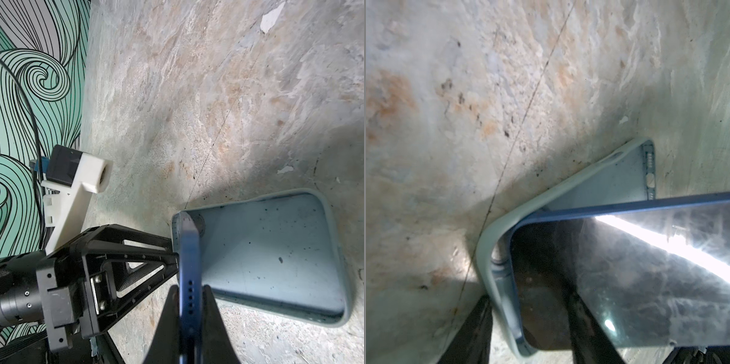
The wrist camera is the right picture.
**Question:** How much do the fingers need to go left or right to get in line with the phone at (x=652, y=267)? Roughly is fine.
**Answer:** 5 cm to the right, roughly.

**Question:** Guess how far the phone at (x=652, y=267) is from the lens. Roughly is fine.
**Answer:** Depth: 9 cm.

